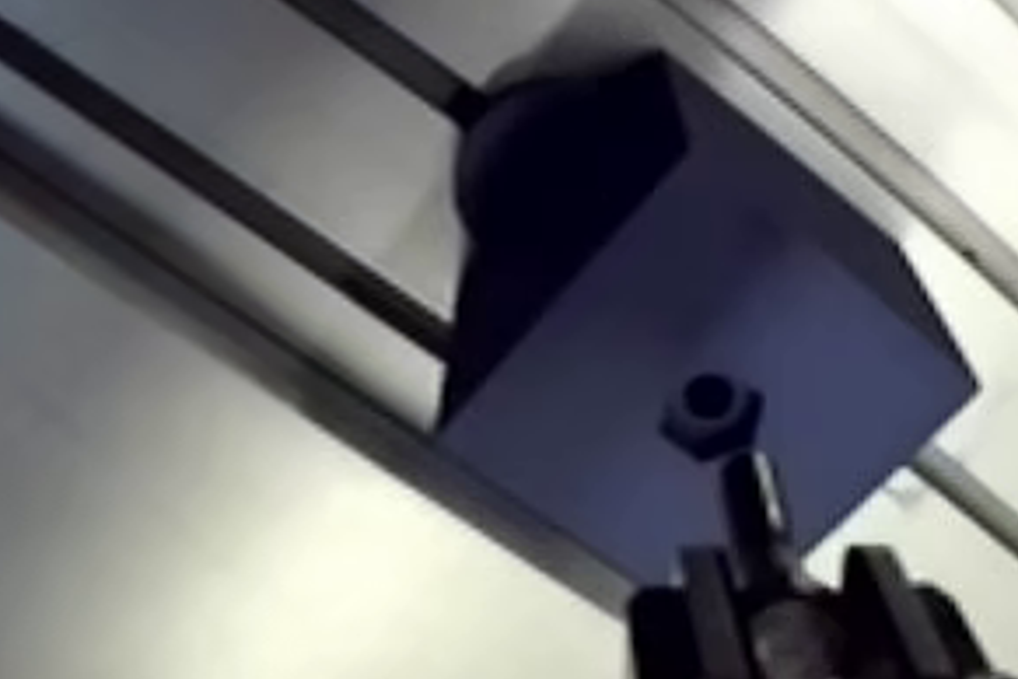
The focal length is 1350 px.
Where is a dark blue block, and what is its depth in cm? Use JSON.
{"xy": [676, 260], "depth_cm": 23.1}
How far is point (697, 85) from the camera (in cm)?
27.6
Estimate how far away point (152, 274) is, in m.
0.305
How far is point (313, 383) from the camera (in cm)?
32.0
